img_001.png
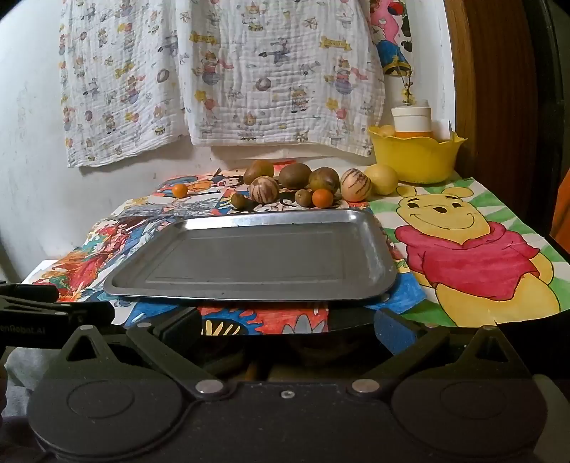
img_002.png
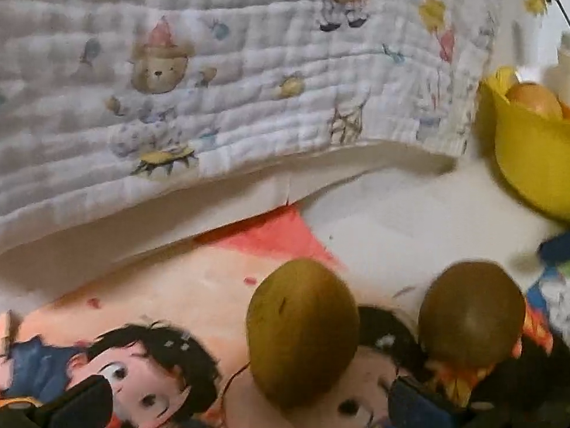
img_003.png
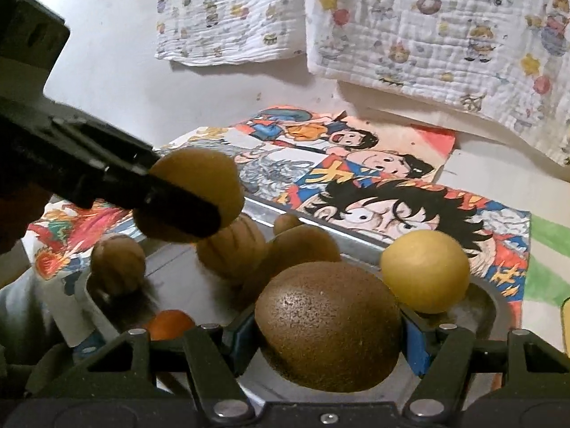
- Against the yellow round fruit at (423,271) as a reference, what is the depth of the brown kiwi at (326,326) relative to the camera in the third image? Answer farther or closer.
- closer
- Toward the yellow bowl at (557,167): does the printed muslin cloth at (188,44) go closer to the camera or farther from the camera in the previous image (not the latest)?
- farther
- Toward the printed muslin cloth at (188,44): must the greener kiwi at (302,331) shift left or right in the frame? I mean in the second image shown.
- left
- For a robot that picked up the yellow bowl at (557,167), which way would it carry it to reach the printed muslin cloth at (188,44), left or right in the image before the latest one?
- left
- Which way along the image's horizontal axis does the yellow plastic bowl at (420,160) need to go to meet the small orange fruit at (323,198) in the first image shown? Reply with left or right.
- left
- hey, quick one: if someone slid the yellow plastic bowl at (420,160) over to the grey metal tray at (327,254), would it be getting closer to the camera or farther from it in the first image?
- closer
